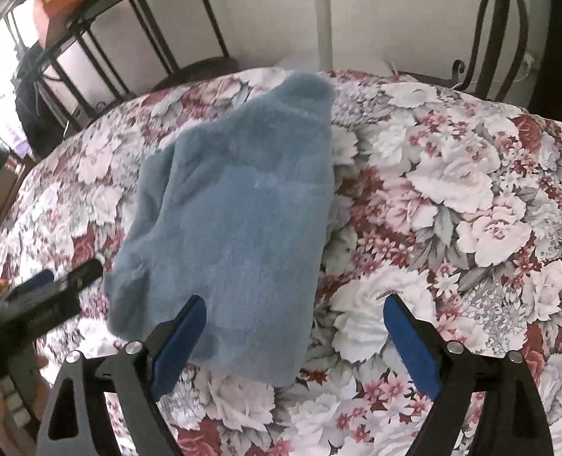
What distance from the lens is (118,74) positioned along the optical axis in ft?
2.141

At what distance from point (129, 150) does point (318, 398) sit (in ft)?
1.384

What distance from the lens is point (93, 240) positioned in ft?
0.953

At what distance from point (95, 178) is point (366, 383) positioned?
1.549 feet

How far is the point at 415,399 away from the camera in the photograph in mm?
142

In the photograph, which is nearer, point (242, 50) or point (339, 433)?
point (339, 433)

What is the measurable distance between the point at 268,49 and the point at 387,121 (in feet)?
1.865

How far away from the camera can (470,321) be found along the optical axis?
15.9 cm

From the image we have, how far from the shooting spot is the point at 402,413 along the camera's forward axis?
14.0 cm

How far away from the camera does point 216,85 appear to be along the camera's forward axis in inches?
12.63

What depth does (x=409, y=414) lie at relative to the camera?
0.453ft

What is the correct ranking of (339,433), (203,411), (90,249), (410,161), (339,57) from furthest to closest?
1. (339,57)
2. (90,249)
3. (410,161)
4. (203,411)
5. (339,433)

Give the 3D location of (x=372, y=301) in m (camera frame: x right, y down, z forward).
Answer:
(0.078, 0.064, 0.190)

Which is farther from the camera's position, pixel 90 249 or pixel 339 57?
pixel 339 57

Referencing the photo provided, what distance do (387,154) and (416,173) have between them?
0.127 feet

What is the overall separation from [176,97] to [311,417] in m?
0.457

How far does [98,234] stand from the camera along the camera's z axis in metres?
0.291

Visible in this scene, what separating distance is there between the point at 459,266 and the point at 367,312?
0.341ft

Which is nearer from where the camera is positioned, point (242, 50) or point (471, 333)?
point (471, 333)

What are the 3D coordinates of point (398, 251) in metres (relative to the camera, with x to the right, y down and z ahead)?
(0.109, 0.021, 0.204)

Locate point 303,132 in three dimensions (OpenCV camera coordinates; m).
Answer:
(0.020, -0.090, 0.213)

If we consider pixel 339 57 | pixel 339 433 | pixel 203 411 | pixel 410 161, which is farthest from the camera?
pixel 339 57

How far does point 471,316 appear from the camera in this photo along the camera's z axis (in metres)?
0.160
